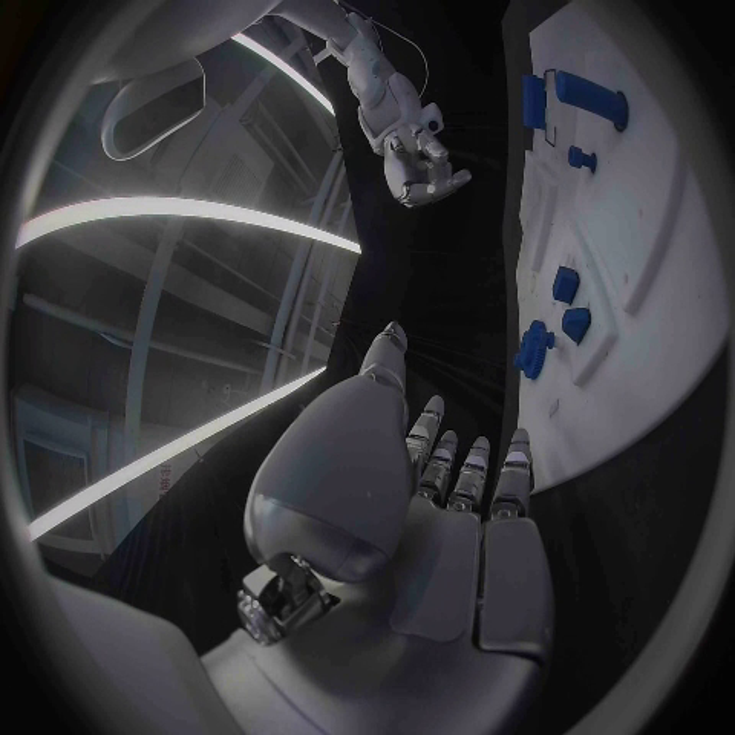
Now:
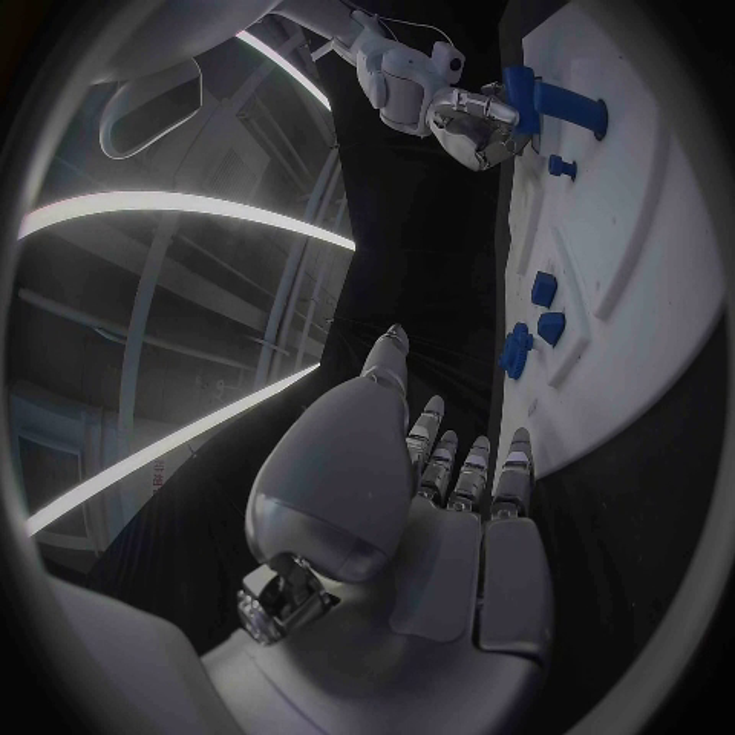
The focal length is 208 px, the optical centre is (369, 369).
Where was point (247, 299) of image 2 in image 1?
[252, 303]
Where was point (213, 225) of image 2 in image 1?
[218, 230]
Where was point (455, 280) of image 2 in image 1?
[462, 281]
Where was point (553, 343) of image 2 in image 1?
[578, 340]
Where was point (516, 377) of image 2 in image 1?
[534, 377]
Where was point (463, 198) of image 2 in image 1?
[468, 197]
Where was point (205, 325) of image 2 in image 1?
[211, 329]
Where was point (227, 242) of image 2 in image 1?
[232, 247]
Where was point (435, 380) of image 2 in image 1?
[442, 381]
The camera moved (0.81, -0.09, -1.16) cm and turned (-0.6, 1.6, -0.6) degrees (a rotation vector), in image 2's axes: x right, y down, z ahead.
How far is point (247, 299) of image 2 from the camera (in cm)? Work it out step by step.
Match in image 1: (252, 303)
Lens distortion: too large to triangulate
Depth by eye ≈ 205.6 cm
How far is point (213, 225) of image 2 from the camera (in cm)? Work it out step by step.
Match in image 1: (218, 230)
Lens distortion: too large to triangulate
Depth by eye ≈ 156.5 cm
